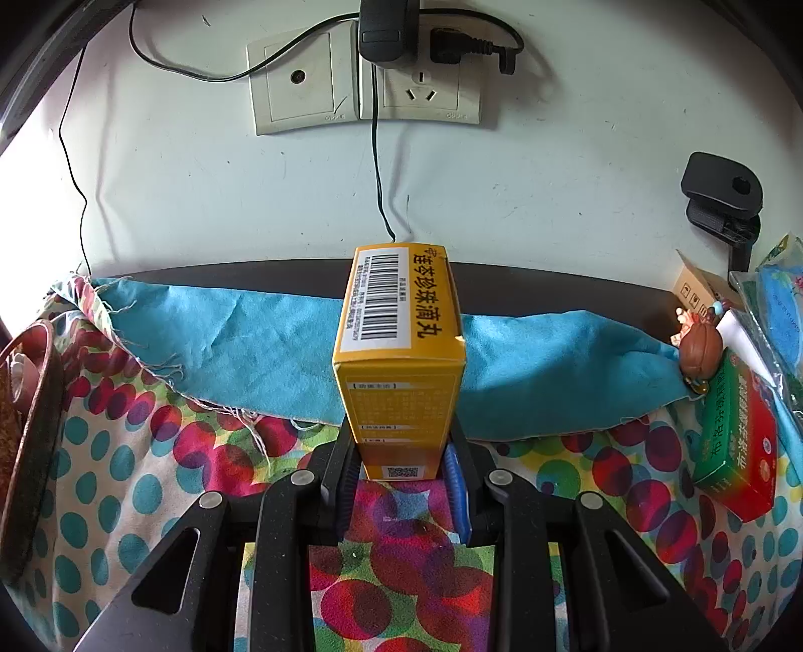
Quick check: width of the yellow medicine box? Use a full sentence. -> From the image, the width of the yellow medicine box is estimated at 29 mm.
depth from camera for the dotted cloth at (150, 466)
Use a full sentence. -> The estimated depth of the dotted cloth at (150, 466) from the camera is 117 mm.
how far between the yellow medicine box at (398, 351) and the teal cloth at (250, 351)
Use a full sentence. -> Between the yellow medicine box and the teal cloth at (250, 351), the distance is 140 mm.
